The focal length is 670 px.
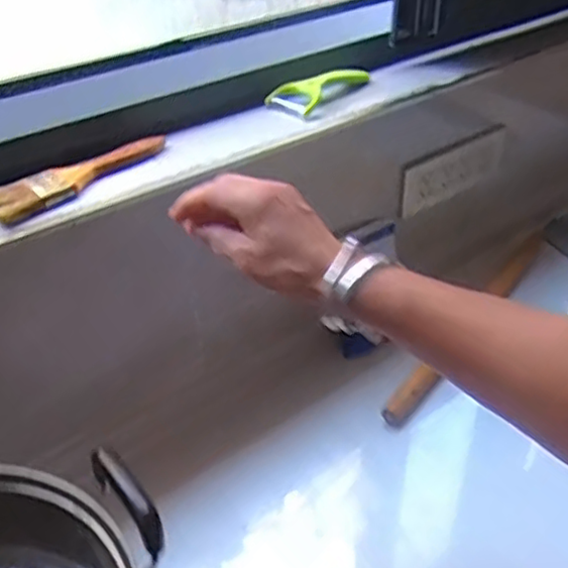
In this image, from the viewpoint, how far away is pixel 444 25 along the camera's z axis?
775mm

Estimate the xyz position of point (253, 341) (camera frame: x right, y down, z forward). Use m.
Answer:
(-0.034, 0.065, 0.757)

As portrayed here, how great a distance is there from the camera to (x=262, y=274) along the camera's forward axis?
42.9 centimetres

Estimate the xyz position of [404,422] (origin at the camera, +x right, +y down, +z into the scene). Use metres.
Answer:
(0.133, 0.153, 0.749)

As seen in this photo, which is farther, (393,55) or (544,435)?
(393,55)

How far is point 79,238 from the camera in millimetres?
694

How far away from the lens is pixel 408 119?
1348mm

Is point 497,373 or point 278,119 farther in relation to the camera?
point 278,119

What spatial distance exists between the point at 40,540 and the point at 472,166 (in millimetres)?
672

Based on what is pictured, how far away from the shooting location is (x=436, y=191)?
0.861 m

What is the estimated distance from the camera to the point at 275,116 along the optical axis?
2.343ft

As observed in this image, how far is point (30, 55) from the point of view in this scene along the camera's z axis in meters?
2.237

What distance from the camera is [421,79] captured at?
2.722ft

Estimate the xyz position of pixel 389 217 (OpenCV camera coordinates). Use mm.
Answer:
(131, -82, 830)

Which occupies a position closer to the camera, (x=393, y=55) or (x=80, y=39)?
(x=393, y=55)

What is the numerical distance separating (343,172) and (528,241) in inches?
16.38

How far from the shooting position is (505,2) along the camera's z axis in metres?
1.260

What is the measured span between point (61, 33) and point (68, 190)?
191.2cm

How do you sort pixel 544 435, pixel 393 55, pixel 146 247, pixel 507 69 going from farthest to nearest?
1. pixel 507 69
2. pixel 393 55
3. pixel 146 247
4. pixel 544 435

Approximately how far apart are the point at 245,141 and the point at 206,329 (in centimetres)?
21.4

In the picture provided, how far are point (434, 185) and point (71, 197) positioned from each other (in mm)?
461

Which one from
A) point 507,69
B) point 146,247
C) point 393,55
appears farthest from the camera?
point 507,69

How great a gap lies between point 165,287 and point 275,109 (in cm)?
22.6
